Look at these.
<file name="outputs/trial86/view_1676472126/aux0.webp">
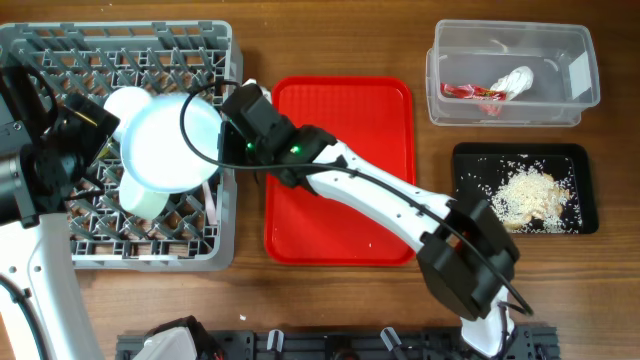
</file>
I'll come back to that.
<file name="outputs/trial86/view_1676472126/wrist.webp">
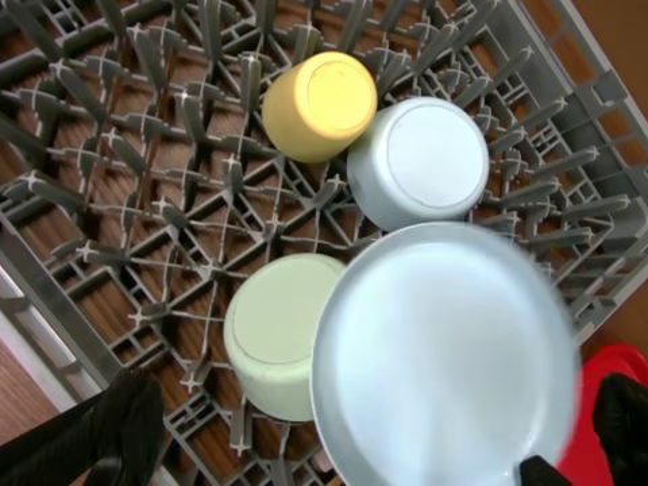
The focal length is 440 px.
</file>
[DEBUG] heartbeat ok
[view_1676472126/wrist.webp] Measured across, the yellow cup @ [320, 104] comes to 6.4 centimetres.
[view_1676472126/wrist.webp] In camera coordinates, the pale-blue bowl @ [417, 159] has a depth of 33.6 centimetres.
